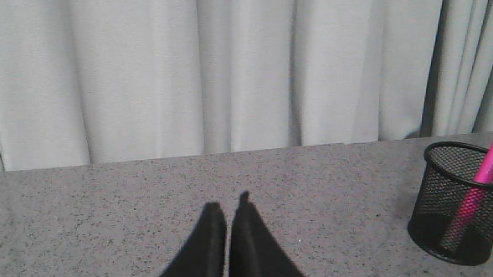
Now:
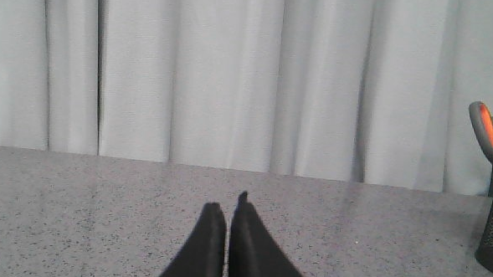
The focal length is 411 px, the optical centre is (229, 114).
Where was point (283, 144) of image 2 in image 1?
[215, 119]
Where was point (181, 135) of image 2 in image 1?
[99, 129]
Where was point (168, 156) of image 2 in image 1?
[89, 156]
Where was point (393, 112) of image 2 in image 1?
[326, 70]
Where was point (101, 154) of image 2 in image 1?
[8, 169]
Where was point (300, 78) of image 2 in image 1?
[224, 47]
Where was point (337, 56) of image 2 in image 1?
[262, 18]
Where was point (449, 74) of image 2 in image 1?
[381, 22]
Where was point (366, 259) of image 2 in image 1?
[310, 262]
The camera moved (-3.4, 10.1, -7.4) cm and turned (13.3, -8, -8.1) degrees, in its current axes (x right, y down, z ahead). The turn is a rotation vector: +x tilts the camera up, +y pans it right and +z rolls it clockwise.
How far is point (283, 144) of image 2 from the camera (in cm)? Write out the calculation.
In image 1: (215, 119)
Lens distortion: small
Without the rotation = (215, 119) rotated by (-13.3, 8, 8.1) degrees = (266, 219)
Disparity in y = 219 − 144 = 75 px
Pixels from centre = 219 − 114 = 105 px
Depth = (focal length × move down − pixels from centre × move ahead) / disparity = (411 × 10.1 − 105 × (-7.4)) / 75 = (4151.1 − (-777)) / 75 = 4928.1 / 75 = 65.7 cm
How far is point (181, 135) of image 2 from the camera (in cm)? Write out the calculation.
In image 1: (99, 129)
Lens distortion: small
Without the rotation = (99, 129) rotated by (-13.3, 8, 8.1) degrees = (149, 210)
Disparity in y = 210 − 135 = 75 px
Pixels from centre = 210 − 114 = 96 px
Depth = (focal length × move down − pixels from centre × move ahead) / disparity = (411 × 10.1 − 96 × (-7.4)) / 75 = (4151.1 − (-710.4)) / 75 = 4861.5 / 75 = 64.8 cm
